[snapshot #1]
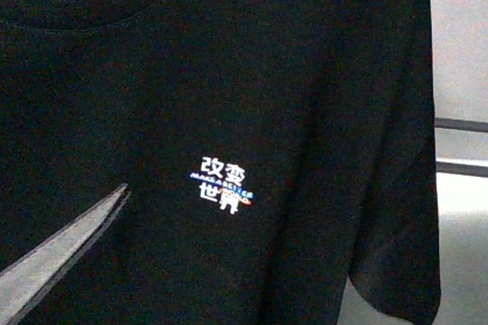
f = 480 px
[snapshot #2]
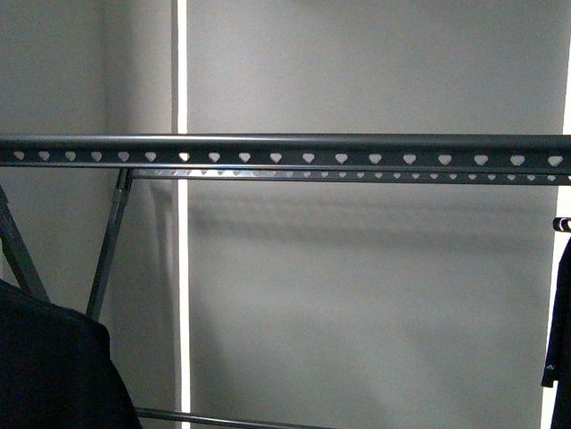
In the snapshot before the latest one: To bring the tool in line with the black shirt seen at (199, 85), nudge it left.
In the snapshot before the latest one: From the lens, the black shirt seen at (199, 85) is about 285mm away.
